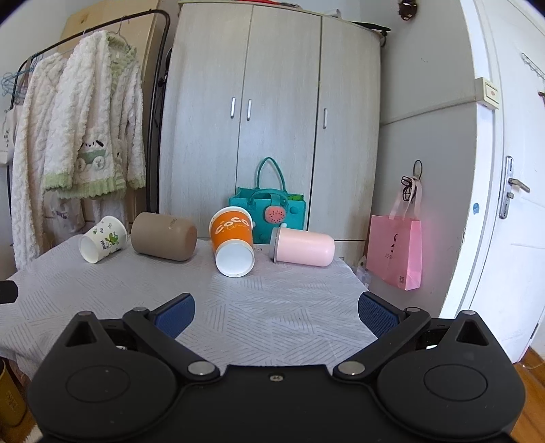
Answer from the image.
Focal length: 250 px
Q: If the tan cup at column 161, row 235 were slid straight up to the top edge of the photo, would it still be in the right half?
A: no
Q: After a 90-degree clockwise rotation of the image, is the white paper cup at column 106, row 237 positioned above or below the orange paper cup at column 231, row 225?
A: above
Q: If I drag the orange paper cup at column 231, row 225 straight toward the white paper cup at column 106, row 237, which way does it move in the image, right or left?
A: left
